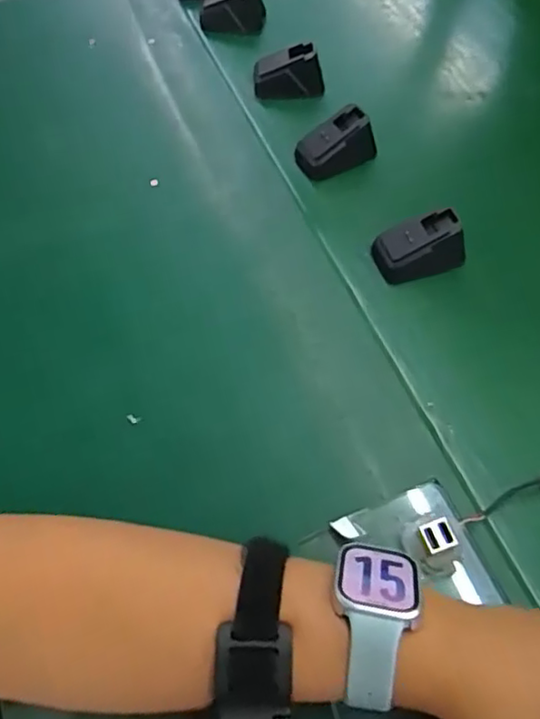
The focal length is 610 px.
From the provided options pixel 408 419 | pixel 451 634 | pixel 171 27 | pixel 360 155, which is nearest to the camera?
pixel 451 634

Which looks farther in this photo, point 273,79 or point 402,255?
point 273,79

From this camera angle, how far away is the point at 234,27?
614 mm

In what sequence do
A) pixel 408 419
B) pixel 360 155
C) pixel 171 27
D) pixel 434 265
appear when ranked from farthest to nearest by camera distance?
pixel 171 27 → pixel 360 155 → pixel 434 265 → pixel 408 419

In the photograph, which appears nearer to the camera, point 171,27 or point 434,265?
point 434,265

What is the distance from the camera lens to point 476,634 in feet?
0.983

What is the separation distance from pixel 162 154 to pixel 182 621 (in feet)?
1.257

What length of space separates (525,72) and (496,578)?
1.613 feet

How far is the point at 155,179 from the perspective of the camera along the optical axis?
1.683ft

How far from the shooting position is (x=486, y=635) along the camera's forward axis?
29.9 centimetres

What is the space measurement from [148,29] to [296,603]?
56.7cm

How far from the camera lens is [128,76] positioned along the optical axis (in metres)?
0.570

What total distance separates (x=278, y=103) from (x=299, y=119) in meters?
0.029

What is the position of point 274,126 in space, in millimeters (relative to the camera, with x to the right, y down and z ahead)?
(4, -227, 567)

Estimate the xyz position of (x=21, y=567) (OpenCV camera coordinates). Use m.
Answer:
(-0.122, 0.101, 0.310)

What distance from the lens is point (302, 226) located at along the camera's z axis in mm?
493

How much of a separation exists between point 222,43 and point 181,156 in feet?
0.622

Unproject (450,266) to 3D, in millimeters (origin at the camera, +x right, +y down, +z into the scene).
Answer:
(142, -74, 473)

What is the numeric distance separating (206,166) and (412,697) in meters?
0.408

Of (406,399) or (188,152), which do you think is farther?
(188,152)

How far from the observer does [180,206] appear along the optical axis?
1.647 ft

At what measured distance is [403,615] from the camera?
0.289m

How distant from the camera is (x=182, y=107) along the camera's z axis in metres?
0.547
